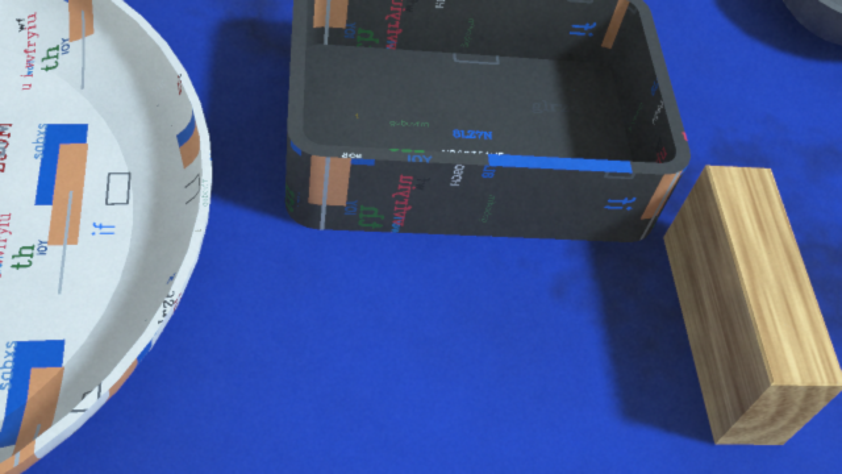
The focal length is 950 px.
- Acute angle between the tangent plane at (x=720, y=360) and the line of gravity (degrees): 0°
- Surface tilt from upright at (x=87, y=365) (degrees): 61°
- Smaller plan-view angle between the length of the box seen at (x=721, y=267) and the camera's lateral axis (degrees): 87°
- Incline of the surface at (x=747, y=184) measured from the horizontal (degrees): 0°
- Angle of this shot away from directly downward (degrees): 37°
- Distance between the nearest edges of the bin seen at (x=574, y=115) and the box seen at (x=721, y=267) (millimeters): 5 mm
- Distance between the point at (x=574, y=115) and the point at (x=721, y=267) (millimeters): 99 mm
